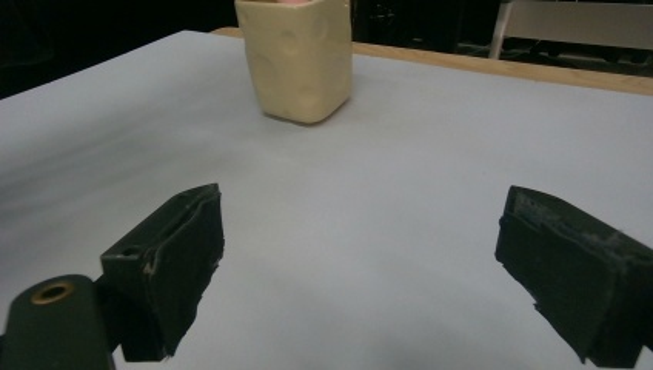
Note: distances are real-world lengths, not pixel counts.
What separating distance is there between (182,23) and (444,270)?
91.2 cm

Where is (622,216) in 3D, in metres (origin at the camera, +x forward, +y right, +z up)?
(0.211, 0.189, -0.020)

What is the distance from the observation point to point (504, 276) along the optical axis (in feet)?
0.62

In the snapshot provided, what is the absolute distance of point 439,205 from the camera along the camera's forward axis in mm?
234

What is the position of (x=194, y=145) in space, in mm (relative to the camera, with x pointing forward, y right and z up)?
(321, -126, 37)

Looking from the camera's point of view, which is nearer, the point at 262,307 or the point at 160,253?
the point at 160,253

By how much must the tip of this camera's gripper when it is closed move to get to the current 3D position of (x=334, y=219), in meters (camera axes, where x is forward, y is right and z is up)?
(0.120, -0.002, -0.018)

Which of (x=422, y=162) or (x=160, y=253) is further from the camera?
(x=422, y=162)

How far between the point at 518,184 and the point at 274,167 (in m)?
0.19

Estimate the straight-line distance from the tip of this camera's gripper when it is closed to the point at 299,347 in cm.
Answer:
9.7

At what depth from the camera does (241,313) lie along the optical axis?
18.5 centimetres

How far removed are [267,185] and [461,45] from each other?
176.4 cm

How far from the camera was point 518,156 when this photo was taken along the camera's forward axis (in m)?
0.27

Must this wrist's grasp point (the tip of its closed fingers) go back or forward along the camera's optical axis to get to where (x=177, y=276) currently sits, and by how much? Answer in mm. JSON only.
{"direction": "back", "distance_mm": 42}

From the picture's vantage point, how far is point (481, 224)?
0.714ft

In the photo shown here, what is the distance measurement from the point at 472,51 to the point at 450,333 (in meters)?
1.89

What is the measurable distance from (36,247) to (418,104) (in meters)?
0.34

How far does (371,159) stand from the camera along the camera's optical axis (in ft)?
0.92

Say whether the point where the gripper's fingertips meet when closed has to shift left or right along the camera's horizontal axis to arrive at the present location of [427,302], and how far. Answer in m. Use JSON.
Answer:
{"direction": "right", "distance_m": 0.046}

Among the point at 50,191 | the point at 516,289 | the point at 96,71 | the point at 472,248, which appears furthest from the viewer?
the point at 96,71

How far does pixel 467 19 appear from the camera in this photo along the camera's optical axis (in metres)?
1.58

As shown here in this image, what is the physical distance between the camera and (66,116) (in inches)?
15.55

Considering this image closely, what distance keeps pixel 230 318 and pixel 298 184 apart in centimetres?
11.4

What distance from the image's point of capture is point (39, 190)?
289 millimetres

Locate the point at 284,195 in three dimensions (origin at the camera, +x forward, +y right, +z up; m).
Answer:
(0.256, -0.032, -0.008)

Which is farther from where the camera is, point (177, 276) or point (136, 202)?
point (136, 202)

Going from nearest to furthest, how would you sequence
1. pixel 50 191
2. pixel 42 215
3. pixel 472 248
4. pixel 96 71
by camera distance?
pixel 472 248, pixel 42 215, pixel 50 191, pixel 96 71
